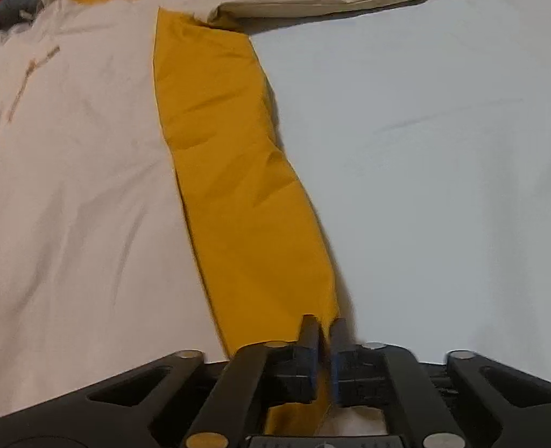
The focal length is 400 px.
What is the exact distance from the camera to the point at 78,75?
35.7 cm

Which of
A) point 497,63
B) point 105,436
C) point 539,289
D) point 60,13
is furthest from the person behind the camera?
point 60,13

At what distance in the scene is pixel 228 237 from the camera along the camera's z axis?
0.719 feet

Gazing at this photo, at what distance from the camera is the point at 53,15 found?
450 millimetres

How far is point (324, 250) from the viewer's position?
20.1 centimetres

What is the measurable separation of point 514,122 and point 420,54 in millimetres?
98

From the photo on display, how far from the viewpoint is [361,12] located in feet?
1.112

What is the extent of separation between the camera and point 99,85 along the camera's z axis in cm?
33.5

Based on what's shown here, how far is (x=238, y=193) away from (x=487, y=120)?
177 millimetres

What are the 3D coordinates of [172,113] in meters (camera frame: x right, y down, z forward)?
(-0.078, -0.081, 0.286)

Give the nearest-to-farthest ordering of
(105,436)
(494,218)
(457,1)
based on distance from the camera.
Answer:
(105,436) → (494,218) → (457,1)

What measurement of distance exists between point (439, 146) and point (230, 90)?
156 mm

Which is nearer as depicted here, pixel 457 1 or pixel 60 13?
pixel 457 1

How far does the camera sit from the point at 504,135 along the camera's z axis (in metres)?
0.237

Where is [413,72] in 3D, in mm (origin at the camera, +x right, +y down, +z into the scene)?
(103, -117, 281)

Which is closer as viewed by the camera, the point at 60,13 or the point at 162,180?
the point at 162,180

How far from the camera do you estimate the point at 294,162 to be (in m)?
0.250

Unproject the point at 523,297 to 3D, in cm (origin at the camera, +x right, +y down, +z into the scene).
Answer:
(12.8, 3.8, 17.9)

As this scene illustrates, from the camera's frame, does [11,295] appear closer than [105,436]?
No

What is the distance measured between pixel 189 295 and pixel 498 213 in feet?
0.590

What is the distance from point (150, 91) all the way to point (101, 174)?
9.4 centimetres

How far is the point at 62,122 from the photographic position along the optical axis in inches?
12.39

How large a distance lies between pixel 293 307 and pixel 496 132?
182 millimetres
